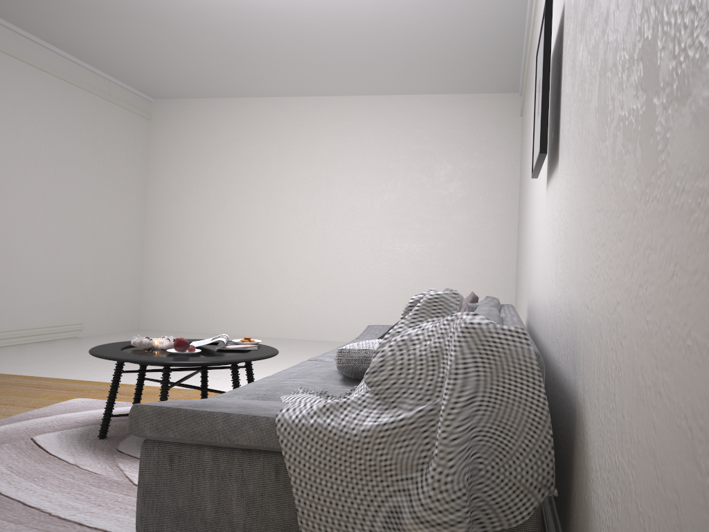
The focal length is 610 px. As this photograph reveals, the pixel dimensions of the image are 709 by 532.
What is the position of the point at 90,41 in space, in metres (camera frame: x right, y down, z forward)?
(-3.03, -2.37, 6.45)

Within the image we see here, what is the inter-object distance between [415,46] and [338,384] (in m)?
4.77

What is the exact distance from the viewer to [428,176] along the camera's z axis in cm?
780

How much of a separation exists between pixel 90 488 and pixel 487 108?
257 inches

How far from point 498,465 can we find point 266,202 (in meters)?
7.10

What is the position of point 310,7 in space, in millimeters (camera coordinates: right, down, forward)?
(-606, -2282, 5413)

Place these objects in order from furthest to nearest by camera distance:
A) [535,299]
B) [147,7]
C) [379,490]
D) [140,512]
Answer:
[147,7] > [535,299] > [140,512] > [379,490]

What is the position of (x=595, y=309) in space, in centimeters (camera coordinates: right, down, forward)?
(45, 9, 126)

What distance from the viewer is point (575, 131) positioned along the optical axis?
1.75 meters

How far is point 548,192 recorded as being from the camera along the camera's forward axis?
2716mm

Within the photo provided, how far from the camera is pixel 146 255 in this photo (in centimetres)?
854

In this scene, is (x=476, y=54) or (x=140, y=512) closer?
(x=140, y=512)

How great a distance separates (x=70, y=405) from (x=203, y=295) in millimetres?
4730

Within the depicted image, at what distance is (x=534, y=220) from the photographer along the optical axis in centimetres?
371

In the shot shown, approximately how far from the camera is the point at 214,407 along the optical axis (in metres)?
1.62

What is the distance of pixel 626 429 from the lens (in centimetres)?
92

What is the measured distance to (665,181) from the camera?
76 centimetres

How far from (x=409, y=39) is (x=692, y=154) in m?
5.80

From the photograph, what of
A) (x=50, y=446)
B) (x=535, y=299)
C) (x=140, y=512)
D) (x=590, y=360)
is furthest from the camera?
(x=535, y=299)

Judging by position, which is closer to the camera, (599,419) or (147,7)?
(599,419)

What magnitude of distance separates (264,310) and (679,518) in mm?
7774

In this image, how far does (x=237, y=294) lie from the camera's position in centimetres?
826
